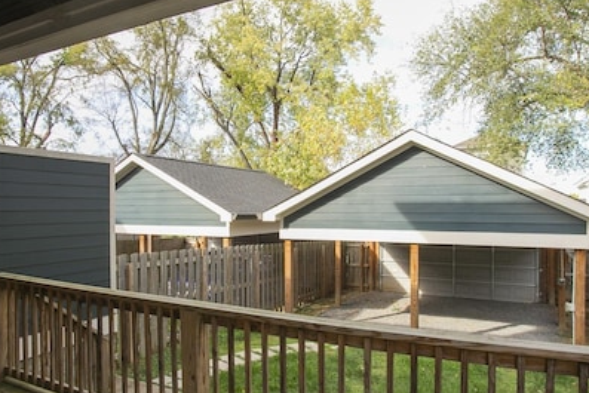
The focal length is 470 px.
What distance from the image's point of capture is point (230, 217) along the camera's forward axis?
981 centimetres

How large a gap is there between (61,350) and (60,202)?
109 inches

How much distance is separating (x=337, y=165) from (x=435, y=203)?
10.4 meters

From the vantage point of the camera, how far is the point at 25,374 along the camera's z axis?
372 centimetres

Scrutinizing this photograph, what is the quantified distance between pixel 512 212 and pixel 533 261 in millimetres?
3956

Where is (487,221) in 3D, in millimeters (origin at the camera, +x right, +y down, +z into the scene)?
(3378, 448, 8475)

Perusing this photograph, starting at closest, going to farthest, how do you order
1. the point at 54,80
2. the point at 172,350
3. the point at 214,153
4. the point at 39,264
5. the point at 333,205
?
the point at 172,350
the point at 39,264
the point at 333,205
the point at 54,80
the point at 214,153

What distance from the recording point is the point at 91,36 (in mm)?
2976

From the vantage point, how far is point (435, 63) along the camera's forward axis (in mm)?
16442

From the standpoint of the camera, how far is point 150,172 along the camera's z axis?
429 inches

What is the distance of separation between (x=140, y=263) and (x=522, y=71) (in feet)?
40.7

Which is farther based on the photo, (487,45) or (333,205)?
(487,45)

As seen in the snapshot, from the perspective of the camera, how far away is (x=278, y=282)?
1008 centimetres

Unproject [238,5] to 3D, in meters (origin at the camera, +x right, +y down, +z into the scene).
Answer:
(-2.65, -8.81, 21.39)

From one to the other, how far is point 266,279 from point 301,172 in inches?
379

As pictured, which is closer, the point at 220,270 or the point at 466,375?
the point at 466,375

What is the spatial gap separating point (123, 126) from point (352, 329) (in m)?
21.9

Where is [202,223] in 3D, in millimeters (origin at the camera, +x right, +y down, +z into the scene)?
(-2046, 589, 10125)

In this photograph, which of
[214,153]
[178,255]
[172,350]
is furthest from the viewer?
[214,153]

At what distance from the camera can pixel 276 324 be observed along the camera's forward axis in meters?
2.57

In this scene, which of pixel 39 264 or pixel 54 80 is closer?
pixel 39 264

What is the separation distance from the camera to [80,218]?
6.08 metres

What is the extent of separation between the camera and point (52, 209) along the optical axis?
224 inches
